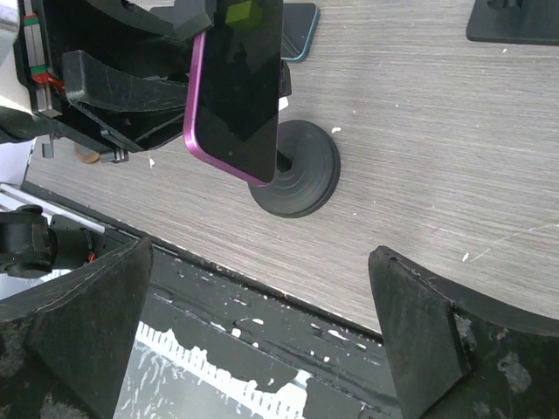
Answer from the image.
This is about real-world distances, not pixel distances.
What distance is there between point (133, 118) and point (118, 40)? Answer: 4.6 cm
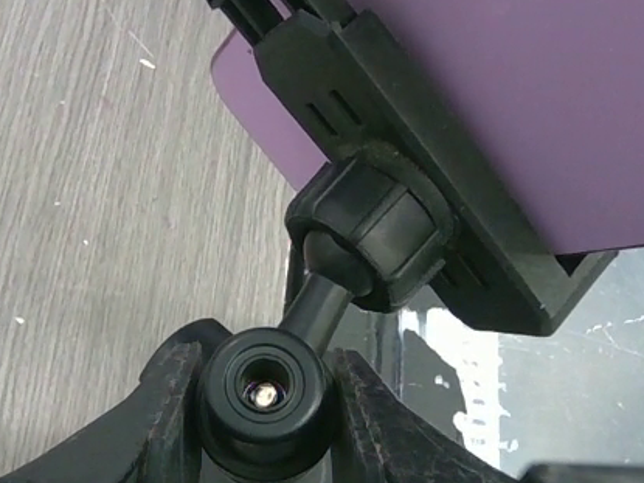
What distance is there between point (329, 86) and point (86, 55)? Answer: 28.2 cm
